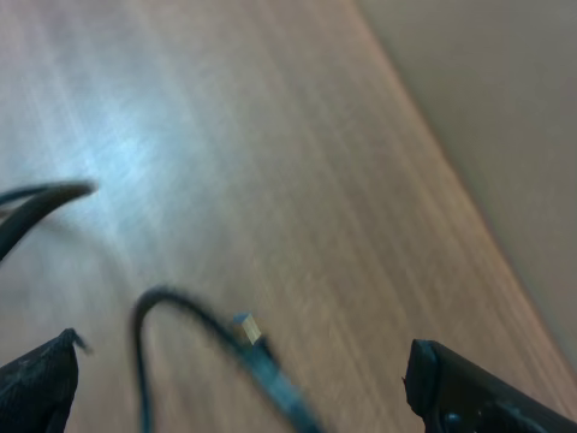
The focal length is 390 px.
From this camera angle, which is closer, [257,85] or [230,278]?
[230,278]

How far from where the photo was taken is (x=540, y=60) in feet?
0.793

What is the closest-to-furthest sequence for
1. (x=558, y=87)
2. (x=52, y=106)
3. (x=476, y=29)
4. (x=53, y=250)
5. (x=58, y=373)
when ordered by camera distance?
(x=58, y=373) < (x=53, y=250) < (x=52, y=106) < (x=558, y=87) < (x=476, y=29)

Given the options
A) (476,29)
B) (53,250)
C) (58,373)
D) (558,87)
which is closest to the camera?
(58,373)

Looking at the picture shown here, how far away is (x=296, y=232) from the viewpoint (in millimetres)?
233

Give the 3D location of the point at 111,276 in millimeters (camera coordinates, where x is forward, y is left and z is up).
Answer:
(185, 88, -30)

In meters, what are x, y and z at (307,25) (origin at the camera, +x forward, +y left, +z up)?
(0.310, -0.014, 0.151)

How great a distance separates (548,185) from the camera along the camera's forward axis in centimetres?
25.4

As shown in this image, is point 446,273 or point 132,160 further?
point 446,273

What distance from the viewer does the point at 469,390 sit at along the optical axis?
7.7 centimetres

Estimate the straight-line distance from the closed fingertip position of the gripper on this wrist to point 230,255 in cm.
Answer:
12.1

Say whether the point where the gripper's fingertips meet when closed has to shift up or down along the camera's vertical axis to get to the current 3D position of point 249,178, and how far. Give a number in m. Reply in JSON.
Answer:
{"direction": "up", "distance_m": 0.058}

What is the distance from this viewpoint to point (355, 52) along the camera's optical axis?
1.041ft

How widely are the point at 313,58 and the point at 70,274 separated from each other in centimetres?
22.7

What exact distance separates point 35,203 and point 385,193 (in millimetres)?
210

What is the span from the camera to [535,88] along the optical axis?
24.7 centimetres

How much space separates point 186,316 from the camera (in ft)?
0.627

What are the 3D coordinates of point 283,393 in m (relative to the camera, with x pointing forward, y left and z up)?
(0.194, 0.003, -0.088)

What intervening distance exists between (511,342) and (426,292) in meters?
0.064

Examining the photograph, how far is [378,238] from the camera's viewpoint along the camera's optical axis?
25.2 centimetres

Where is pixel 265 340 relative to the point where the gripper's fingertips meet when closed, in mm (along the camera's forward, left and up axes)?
(107, 2, -30)

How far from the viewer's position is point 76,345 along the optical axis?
16.8cm

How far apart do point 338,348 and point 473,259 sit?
121mm

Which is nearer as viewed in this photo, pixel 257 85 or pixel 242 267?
pixel 242 267

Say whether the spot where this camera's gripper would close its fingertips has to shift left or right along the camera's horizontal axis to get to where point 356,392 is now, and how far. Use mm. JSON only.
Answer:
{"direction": "right", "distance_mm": 45}

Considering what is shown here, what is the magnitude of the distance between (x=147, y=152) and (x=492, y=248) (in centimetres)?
23.9

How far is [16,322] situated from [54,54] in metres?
0.159
